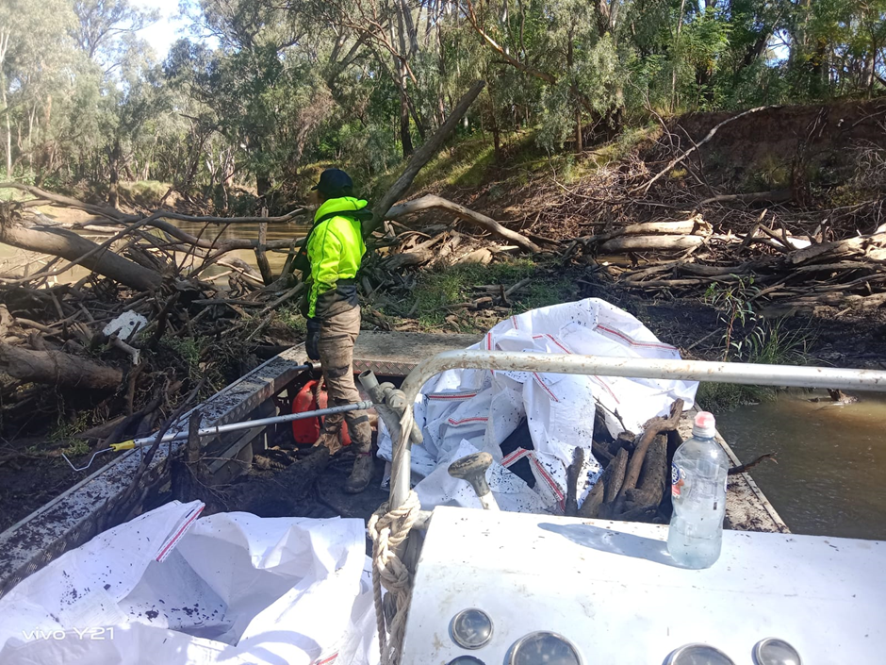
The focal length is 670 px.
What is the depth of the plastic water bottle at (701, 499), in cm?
142.7
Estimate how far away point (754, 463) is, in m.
3.364
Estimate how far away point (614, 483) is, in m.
3.148
